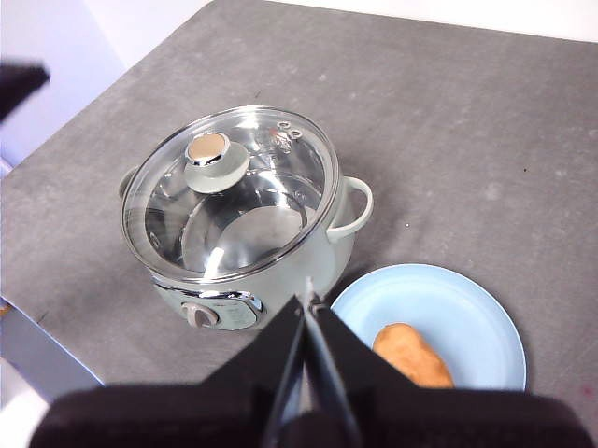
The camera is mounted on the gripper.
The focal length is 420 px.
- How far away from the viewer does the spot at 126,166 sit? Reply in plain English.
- I'd estimate 28.3 inches.
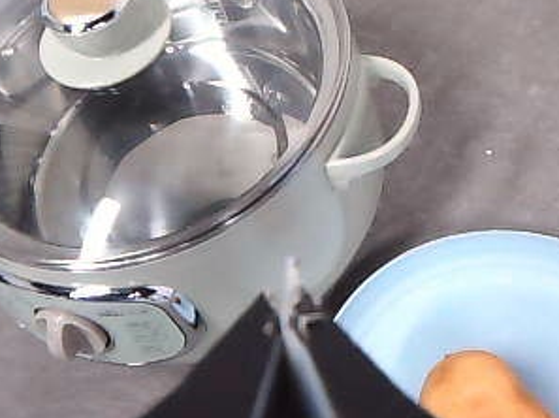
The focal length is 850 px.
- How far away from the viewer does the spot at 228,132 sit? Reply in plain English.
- I'd estimate 22.2 inches.
